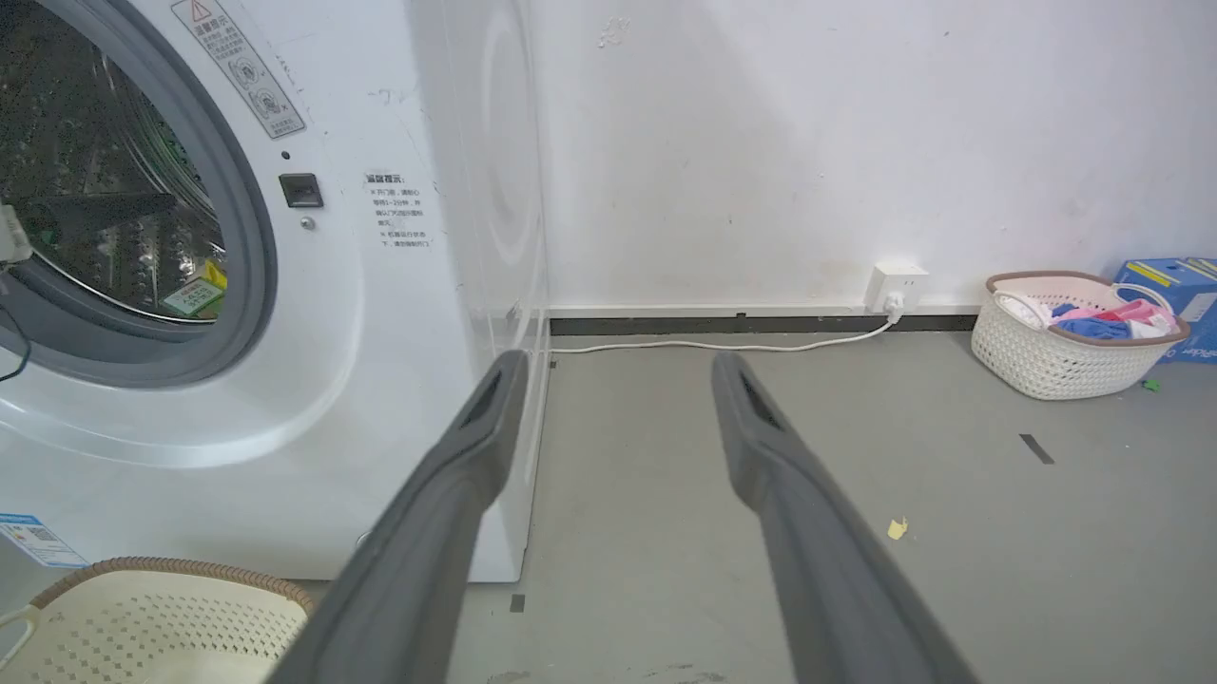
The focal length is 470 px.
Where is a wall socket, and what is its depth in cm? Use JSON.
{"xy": [898, 276], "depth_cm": 89.5}
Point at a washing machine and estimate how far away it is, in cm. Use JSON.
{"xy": [272, 172], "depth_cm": 29.0}
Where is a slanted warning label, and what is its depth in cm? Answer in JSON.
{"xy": [255, 93], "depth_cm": 26.3}
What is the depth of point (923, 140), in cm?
78.0
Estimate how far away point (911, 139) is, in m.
0.78
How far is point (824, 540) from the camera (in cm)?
6.8
